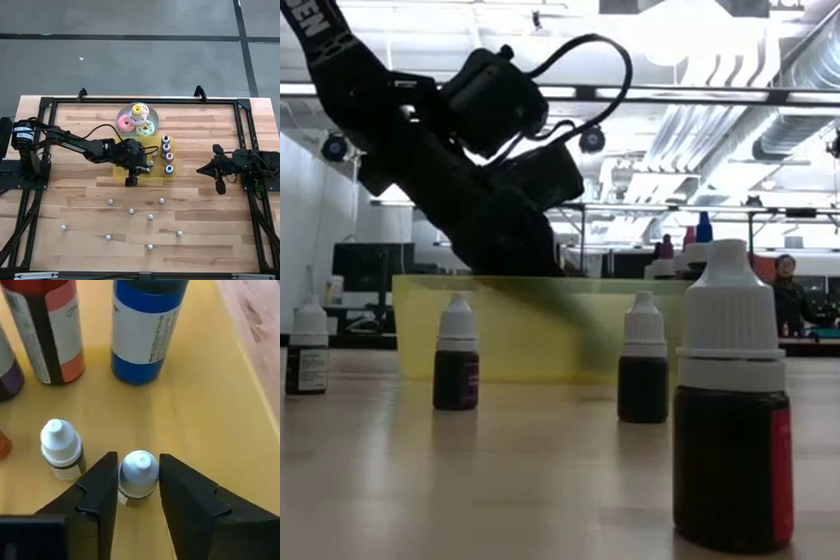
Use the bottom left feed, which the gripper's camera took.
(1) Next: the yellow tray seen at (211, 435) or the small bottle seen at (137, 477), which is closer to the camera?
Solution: The small bottle.
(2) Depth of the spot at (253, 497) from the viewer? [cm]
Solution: 14.3 centimeters.
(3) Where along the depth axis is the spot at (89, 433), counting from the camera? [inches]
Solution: 5.9 inches.
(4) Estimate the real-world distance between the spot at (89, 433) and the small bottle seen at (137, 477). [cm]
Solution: 5.9 centimeters.
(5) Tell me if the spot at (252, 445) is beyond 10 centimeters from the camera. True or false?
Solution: True.
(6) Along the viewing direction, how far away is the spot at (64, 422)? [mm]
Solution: 100 millimeters.
